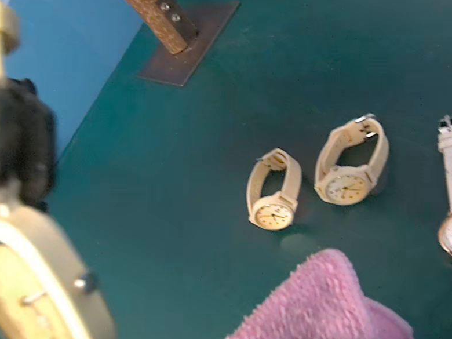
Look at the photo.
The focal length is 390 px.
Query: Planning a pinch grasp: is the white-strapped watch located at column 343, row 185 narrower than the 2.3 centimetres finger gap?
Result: no
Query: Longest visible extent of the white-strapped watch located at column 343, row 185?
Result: 7.5 centimetres
